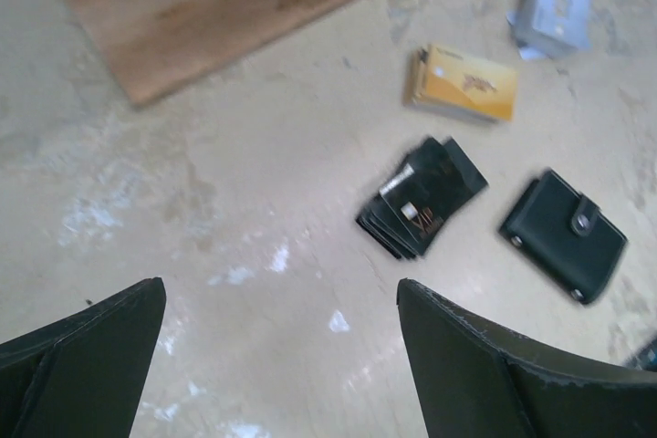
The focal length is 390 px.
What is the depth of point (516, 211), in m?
0.35
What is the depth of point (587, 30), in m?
0.41
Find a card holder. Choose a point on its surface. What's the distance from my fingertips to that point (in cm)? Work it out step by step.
Where the fingertips would meet: pixel (278, 287), depth ≈ 14.8 cm
Card holder: pixel (558, 228), depth ≈ 34.9 cm
Ahead = object depth − fingertip depth = 34.9 − 14.8 = 20.1 cm
Right of the fingertips ≈ 24.0 cm
Down from the fingertips ≈ -1.9 cm
Straight-line distance = √(ahead² + right² + down²) = √(20.1² + 24.0² + (-1.9)²) = 31.4 cm
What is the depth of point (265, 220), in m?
0.33
